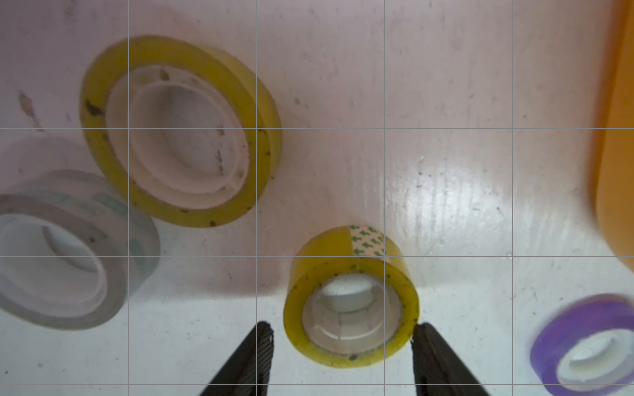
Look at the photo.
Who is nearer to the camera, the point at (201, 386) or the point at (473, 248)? Comparing the point at (201, 386) with the point at (473, 248), the nearer to the camera is the point at (473, 248).
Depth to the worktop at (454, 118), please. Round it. The distance between the lens and the worktop at (454, 118) is 0.08 m.
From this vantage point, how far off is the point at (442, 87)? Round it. From the lens, the point at (442, 87) is about 0.08 m away.
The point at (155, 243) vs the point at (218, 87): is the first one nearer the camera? nope
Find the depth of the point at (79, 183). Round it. The range from the camera to the point at (79, 183) is 0.09 m.
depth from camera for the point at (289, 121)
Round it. The z-distance from the camera to the point at (289, 121) is 0.09 m.
